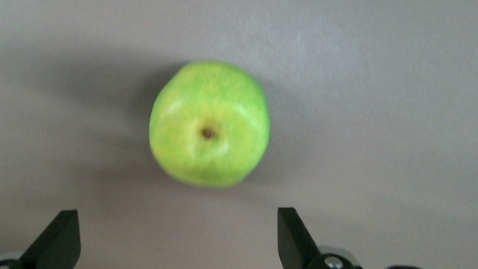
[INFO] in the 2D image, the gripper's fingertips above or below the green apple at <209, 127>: Below
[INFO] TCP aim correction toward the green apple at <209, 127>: Right 2 cm / up 3 cm
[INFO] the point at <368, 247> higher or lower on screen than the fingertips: Lower
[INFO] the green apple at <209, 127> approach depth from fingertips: 4 cm
